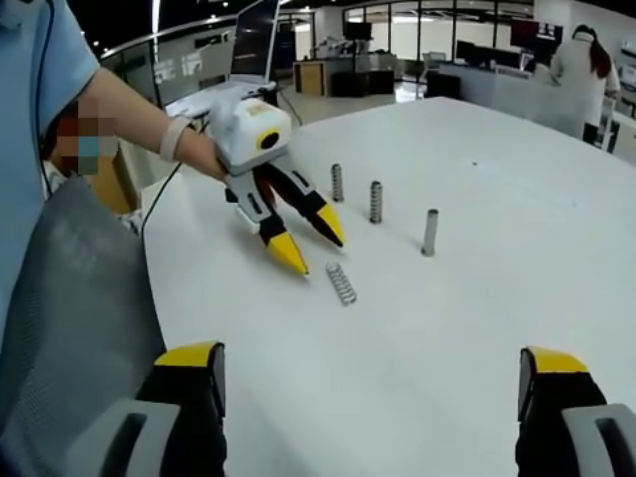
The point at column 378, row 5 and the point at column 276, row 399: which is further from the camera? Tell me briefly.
the point at column 378, row 5
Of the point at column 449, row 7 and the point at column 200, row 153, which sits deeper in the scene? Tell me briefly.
The point at column 449, row 7, by depth.
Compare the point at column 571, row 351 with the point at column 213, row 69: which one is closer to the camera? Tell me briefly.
The point at column 571, row 351 is the nearer one.
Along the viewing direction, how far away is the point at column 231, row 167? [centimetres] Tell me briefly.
Approximately 27.6 centimetres.
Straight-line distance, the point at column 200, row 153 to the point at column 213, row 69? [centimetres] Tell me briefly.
Around 605.5 centimetres, point to point.
